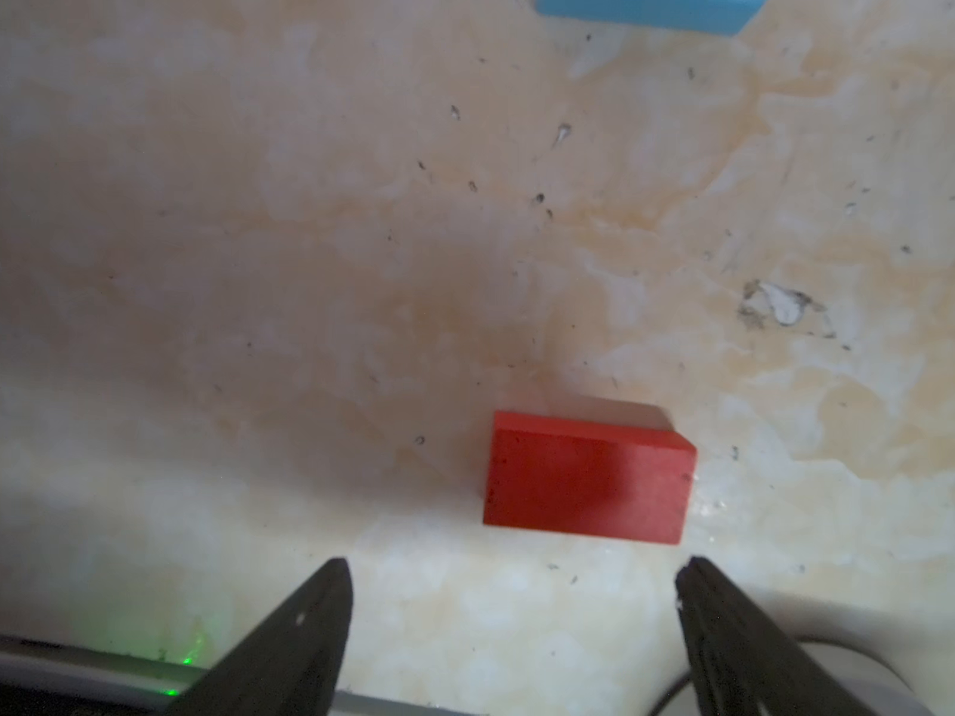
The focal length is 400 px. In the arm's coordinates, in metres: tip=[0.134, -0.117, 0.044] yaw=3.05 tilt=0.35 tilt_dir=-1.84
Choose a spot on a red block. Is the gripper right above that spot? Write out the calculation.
Red block: at (581, 478)
Where the gripper would land: (509, 526)
Error right in the image ~ 0.022 m
Error up in the image ~ 0.013 m
Image right, in the arm's axes = (cos(yaw), sin(yaw)) = (cos(3.05), sin(3.05)) = (-0.996, 0.091)
Image up, in the arm's axes = (-sin(yaw), cos(yaw)) = (-0.091, -0.996)
Move = error right * image right + error up * image up = 0.022 * (-0.996, 0.091) + 0.013 * (-0.091, -0.996) = (-0.023, -0.011) m
Target = tip + move = (0.134, -0.117) + (-0.023, -0.011) = (0.111, -0.128) m
Distance to move = sqrt((-0.023)**2 + (-0.011)**2) = 0.025 m
Lined up (within 0.02 m)? 0.025 >= 0.02, so no
